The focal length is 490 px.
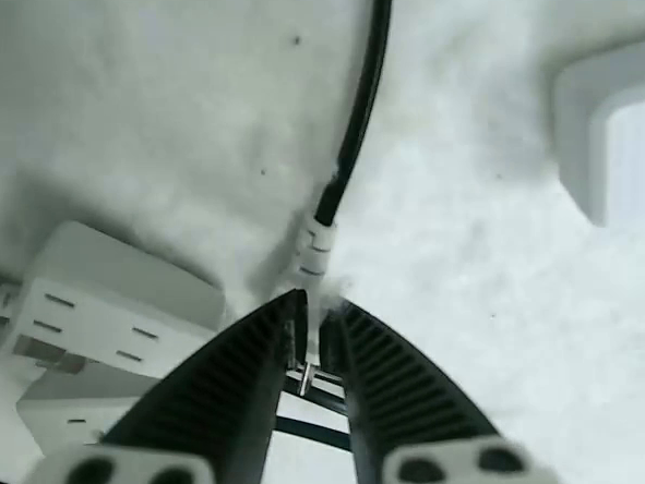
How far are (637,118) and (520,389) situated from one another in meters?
0.106

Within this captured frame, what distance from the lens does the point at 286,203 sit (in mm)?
123

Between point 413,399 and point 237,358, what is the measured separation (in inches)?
1.47

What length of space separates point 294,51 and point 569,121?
2.19 inches

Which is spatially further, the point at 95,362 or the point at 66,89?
the point at 95,362

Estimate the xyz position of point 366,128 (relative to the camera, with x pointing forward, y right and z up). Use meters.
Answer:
(0.107, 0.010, 0.025)

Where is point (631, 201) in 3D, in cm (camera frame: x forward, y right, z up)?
(9.1, 5.8, 0.8)

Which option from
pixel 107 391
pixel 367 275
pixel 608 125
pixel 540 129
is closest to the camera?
pixel 608 125

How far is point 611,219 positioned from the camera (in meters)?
0.093

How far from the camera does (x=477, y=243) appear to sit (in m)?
0.126

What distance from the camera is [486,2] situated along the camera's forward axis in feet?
0.302

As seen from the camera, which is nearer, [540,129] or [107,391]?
[540,129]

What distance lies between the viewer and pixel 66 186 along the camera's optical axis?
0.126 metres

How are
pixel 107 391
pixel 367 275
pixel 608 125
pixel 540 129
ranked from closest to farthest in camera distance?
pixel 608 125 → pixel 540 129 → pixel 367 275 → pixel 107 391

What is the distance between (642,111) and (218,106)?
0.268 ft

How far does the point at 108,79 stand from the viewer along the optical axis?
0.108m

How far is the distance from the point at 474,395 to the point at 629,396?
0.050 metres

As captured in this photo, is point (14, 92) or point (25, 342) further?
point (25, 342)

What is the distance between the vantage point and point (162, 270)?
133 mm

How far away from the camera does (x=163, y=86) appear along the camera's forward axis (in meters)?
0.108

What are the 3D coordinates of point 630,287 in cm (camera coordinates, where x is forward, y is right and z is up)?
(13.0, 8.3, -1.2)

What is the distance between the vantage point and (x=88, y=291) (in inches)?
4.70

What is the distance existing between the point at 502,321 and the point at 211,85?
10.1cm
